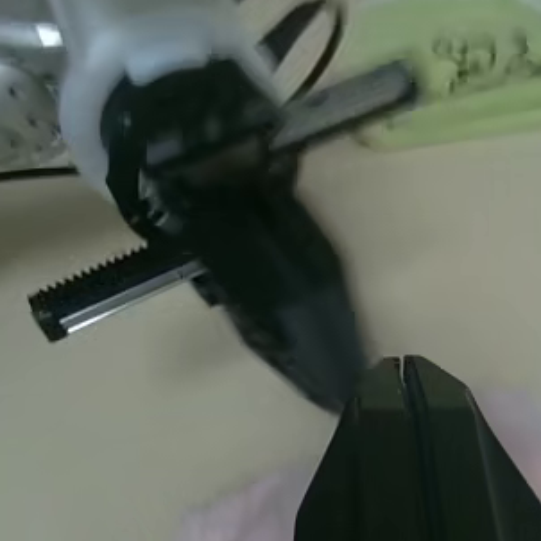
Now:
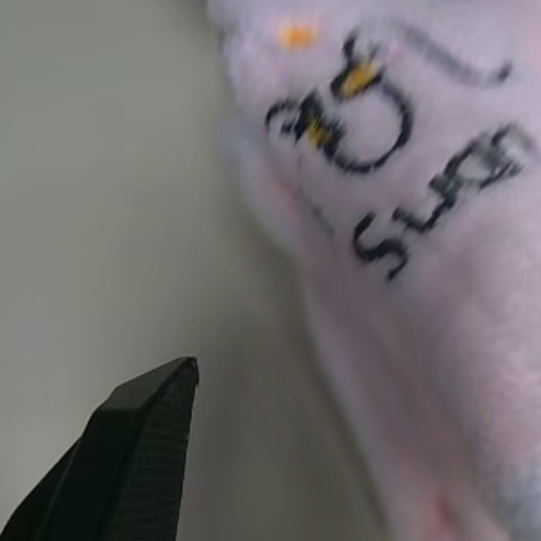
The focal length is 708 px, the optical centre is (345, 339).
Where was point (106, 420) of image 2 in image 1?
on the gripper
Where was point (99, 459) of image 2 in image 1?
on the gripper
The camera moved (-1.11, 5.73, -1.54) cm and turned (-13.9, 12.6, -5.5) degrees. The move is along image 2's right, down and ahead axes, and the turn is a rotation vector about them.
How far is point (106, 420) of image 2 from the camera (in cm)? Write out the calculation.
In image 1: it moves with the camera, so can't triangulate
Depth ≈ 9.9 cm
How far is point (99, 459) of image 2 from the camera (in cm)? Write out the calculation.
In image 1: it moves with the camera, so can't triangulate
Depth ≈ 9.2 cm
